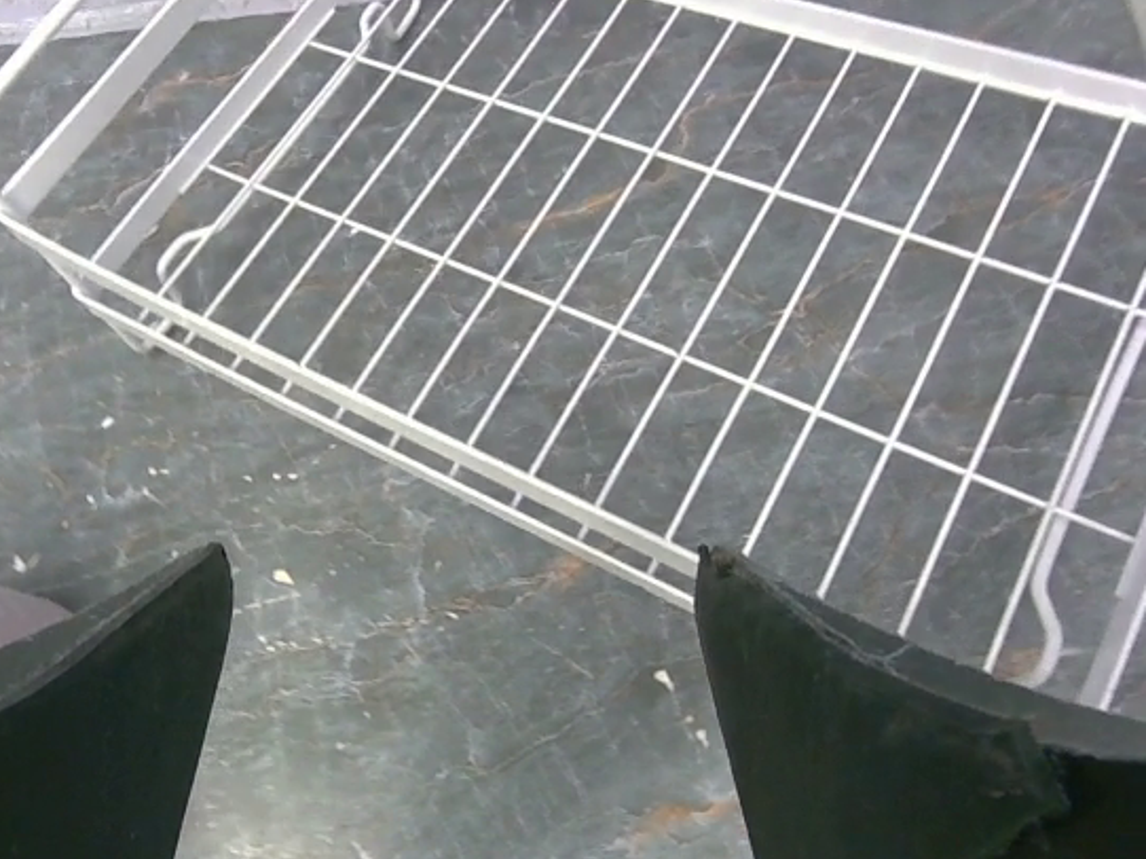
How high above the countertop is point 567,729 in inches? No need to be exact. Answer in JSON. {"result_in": 0}
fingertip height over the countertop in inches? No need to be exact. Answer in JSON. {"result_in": 7}
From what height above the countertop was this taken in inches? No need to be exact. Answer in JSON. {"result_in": 13}
